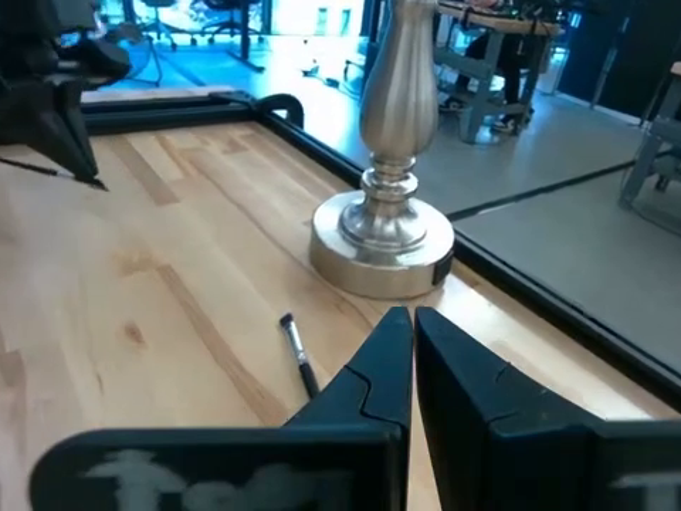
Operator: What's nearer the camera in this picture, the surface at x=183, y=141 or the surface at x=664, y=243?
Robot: The surface at x=183, y=141
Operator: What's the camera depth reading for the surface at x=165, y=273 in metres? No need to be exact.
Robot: Roughly 0.4 m
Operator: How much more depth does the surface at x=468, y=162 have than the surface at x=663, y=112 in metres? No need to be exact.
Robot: Roughly 0.6 m
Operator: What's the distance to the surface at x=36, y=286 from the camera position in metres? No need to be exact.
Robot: Roughly 0.4 m
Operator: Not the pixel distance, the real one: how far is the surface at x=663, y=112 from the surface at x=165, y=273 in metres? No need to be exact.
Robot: Roughly 2.9 m
